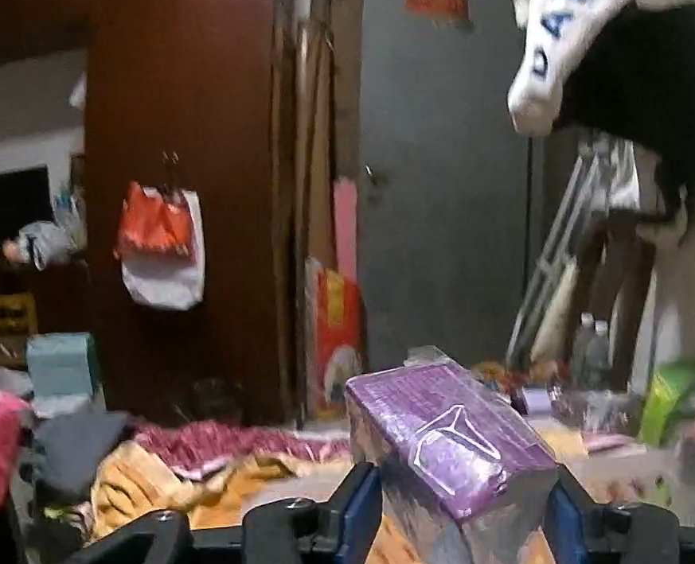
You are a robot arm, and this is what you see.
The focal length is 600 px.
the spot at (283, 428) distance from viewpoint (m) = 2.36
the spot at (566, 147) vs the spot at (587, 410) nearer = spot at (587, 410)
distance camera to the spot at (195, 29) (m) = 2.12
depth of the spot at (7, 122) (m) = 2.63
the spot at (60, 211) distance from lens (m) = 2.48
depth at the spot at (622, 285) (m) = 1.46
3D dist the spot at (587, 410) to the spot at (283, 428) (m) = 1.41
